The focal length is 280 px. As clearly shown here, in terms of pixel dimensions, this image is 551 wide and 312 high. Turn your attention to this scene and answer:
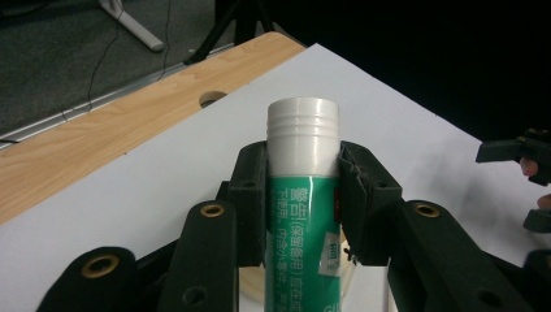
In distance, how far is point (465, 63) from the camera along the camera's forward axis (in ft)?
2.027

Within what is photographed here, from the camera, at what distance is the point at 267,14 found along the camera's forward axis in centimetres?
131.1

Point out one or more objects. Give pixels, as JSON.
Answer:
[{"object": "glue stick", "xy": [302, 215]}]

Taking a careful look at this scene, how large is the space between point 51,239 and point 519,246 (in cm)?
50.2

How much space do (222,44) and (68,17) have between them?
80.7 cm

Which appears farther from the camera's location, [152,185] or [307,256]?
[152,185]

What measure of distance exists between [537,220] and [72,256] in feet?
1.282

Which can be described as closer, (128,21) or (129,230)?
(129,230)

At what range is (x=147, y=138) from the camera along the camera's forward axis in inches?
13.65

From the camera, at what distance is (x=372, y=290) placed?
269mm

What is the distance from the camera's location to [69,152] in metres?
0.312

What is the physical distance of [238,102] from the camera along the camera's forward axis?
39.3 cm

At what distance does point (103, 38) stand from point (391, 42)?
1.403 metres

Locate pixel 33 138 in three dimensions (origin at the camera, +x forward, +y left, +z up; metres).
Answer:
(0.313, 0.271, 0.020)

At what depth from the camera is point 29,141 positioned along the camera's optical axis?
31.1 centimetres

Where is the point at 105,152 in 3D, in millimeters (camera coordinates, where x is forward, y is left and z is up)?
(322, 194, 4)

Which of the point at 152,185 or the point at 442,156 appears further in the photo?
the point at 442,156

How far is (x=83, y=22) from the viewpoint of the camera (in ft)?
4.833
